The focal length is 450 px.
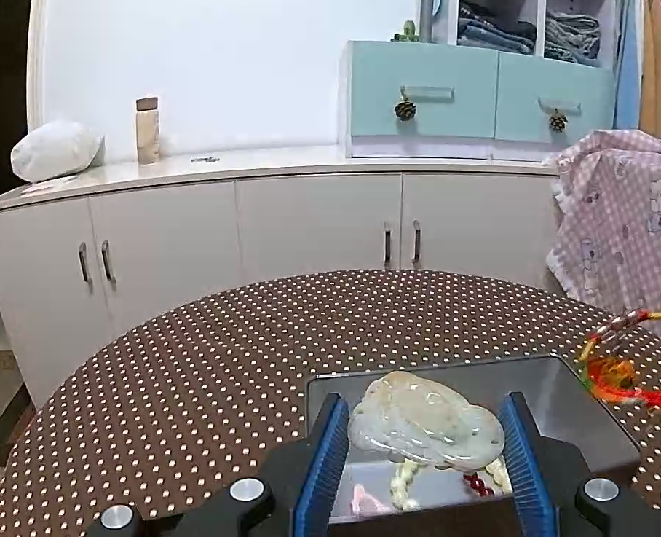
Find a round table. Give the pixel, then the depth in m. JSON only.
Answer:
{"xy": [204, 368], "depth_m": 0.349}

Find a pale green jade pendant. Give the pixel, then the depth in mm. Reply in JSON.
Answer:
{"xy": [423, 422], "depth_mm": 112}

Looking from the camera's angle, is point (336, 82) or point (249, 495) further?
point (336, 82)

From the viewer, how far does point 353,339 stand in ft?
1.255

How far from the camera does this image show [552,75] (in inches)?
38.81

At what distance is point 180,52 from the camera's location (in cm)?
125.5

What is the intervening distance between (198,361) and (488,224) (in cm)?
84.2

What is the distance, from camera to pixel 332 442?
0.098m

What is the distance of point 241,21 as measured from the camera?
1232 mm

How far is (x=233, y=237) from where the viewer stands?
1002mm

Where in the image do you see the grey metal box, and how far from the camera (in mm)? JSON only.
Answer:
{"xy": [576, 412], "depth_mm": 184}

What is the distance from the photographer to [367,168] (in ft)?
3.182

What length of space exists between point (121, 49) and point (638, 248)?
1.581 metres

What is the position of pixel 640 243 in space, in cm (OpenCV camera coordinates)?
(64.8, -6.2, 78.8)

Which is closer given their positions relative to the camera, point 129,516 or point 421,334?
point 129,516

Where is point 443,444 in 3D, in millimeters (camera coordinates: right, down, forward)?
(28, 46, 107)

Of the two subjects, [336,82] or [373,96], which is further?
[336,82]

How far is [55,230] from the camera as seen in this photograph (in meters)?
0.962

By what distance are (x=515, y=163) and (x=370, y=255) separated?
41.8 cm
